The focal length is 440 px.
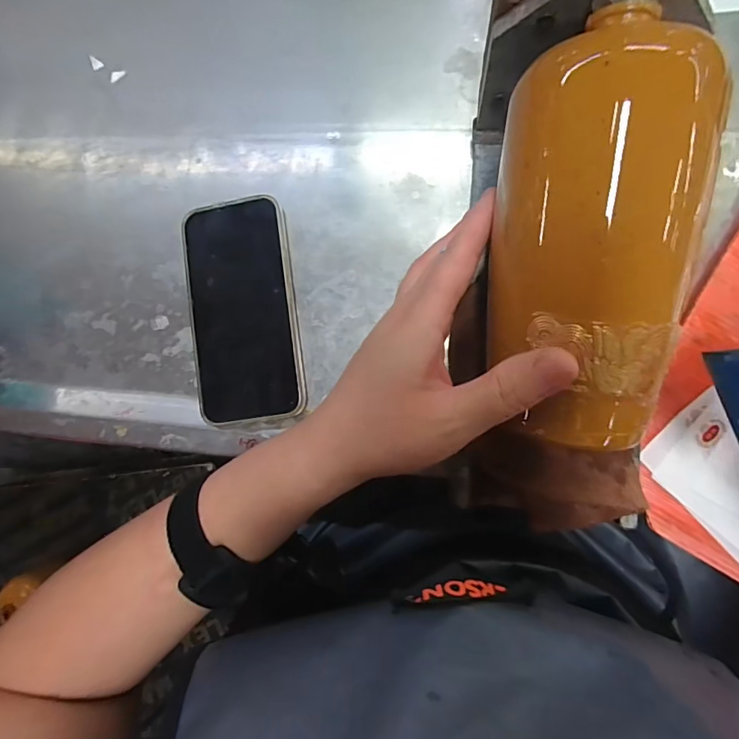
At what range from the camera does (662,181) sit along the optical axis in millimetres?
175

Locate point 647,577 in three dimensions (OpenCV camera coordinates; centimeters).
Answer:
(21.1, 15.8, 33.6)

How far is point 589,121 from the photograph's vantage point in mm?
178

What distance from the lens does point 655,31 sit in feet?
0.546

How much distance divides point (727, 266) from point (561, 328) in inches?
6.54

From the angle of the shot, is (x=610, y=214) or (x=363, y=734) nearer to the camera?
(x=363, y=734)

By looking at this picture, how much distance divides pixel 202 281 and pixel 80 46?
0.766ft

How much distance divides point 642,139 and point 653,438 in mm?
175

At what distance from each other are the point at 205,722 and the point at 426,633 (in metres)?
0.088

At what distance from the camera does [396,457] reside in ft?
0.648

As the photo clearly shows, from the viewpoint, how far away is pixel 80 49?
0.359m

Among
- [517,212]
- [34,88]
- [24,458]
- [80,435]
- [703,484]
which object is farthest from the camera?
[24,458]

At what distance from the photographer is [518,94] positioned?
0.191 m

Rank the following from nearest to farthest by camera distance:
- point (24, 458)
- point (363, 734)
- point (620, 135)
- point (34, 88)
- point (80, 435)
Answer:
point (363, 734) → point (620, 135) → point (80, 435) → point (34, 88) → point (24, 458)

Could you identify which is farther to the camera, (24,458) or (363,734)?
(24,458)

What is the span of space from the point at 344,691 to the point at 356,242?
0.257 meters

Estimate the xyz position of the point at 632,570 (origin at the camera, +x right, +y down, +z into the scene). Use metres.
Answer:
(0.199, 0.152, 0.334)

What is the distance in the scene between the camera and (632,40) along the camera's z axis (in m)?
0.169

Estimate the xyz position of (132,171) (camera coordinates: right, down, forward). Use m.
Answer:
(-0.187, -0.156, 0.348)

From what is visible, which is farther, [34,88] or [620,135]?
[34,88]

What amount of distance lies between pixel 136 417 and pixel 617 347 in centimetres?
31.6

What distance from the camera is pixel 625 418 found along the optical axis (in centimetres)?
19.9

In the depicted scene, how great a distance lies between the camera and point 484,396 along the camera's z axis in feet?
0.590
